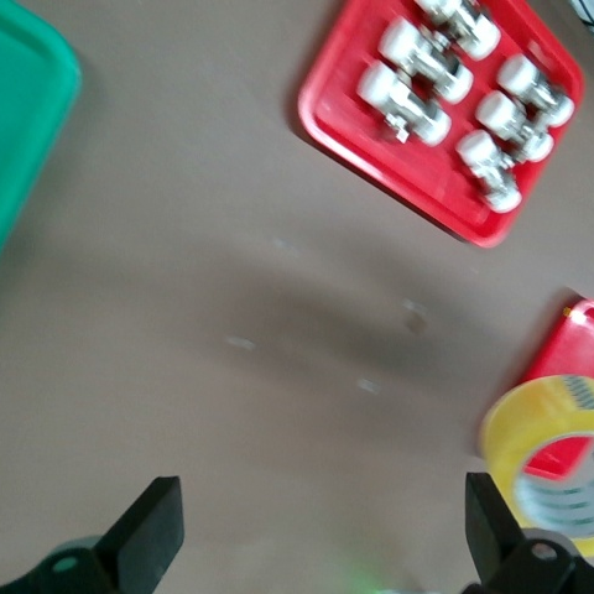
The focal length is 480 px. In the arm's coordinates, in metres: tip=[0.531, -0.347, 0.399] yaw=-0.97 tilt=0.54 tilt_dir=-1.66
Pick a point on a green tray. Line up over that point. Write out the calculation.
Green tray: at (19, 71)
Spot straight below the gripper: (182, 220)
Gap right in the image ≈ -0.109 m
Gap up in the image ≈ 0.142 m
Image right, in the arm's axes = (cos(yaw), sin(yaw)) = (cos(-0.97), sin(-0.97)) = (0.565, -0.825)
Image up, in the arm's axes = (-sin(yaw), cos(yaw)) = (0.825, 0.565)
Move = gap right × image right + gap up × image up = -0.109 × (0.565, -0.825) + 0.142 × (0.825, 0.565) = (0.056, 0.170) m
Goal = tip + move = (0.531, -0.347) + (0.056, 0.170) = (0.587, -0.177) m
Distance to move = √(0.056² + 0.170²) = 0.179 m
Already lined up (within 0.02 m)? 0.179 ≥ 0.02, so no
